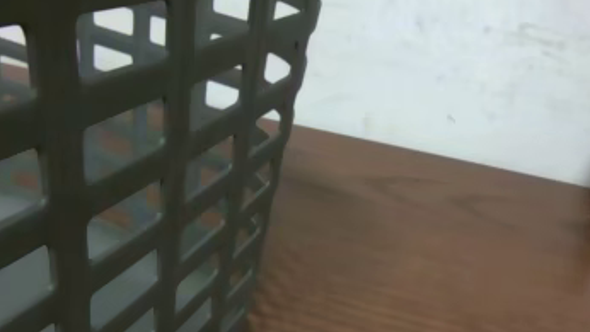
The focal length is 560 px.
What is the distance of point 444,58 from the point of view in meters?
0.564

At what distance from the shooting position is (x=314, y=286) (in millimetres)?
368

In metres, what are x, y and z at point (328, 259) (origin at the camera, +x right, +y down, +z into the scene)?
(0.025, 0.068, 0.397)

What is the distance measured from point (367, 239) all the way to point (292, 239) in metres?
0.060

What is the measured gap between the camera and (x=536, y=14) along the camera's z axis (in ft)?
1.726

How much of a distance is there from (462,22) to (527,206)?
0.192 m

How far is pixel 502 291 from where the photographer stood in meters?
0.385

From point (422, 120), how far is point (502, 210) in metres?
0.144

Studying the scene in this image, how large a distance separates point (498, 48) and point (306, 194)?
25.0 cm

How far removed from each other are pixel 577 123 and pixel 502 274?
24.3cm

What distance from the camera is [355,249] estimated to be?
0.413 m

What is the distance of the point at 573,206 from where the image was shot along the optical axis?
1.726 ft

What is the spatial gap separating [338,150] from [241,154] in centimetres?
37.2

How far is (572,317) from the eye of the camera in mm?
368

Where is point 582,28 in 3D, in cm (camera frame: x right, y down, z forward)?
(27.9, -13.5, 52.0)

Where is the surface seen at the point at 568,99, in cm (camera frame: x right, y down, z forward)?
(28.3, -7.0, 55.0)

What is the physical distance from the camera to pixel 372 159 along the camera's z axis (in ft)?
1.847

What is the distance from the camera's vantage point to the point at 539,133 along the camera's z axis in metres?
0.571
